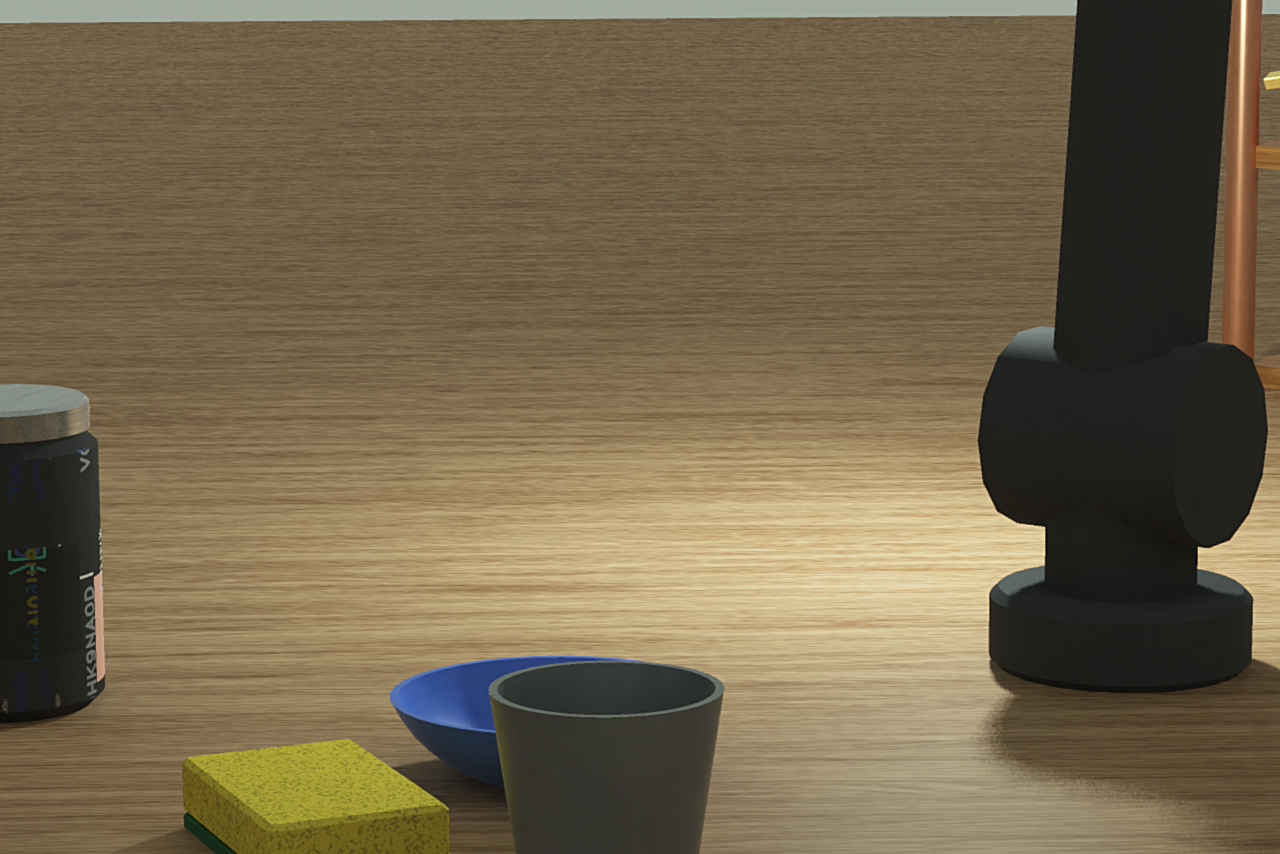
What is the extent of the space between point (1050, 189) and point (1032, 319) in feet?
2.715

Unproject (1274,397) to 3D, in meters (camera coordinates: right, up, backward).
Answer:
(0.396, 0.018, -2.385)

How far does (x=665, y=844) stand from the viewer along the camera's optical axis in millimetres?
1292

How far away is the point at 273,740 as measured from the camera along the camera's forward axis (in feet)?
5.133

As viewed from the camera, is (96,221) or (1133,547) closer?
(1133,547)

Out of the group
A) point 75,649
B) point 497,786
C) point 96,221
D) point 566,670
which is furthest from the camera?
point 96,221

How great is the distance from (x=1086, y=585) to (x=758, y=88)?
299.2cm

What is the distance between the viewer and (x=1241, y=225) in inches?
94.78

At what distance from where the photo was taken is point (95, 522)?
1608mm

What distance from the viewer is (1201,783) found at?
4.897 ft

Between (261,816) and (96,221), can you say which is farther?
(96,221)

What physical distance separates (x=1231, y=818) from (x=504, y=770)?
1.003 ft

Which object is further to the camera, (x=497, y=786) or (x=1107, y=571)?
(x=1107, y=571)

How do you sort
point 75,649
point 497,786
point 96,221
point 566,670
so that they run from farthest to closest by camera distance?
point 96,221, point 75,649, point 497,786, point 566,670

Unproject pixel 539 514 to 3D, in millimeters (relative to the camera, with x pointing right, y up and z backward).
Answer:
(-53, -46, -2028)

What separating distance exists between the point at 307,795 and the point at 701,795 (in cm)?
16.1

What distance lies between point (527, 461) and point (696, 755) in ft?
2.946

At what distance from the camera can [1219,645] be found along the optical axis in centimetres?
164.3

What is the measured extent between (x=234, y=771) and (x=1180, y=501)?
1.450 ft

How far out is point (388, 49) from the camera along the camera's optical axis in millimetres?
5249

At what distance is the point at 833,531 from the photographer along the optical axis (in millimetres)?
1980

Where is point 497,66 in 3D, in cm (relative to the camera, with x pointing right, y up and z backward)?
(-18.5, 46.7, -495.3)

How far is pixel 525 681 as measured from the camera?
1.333m
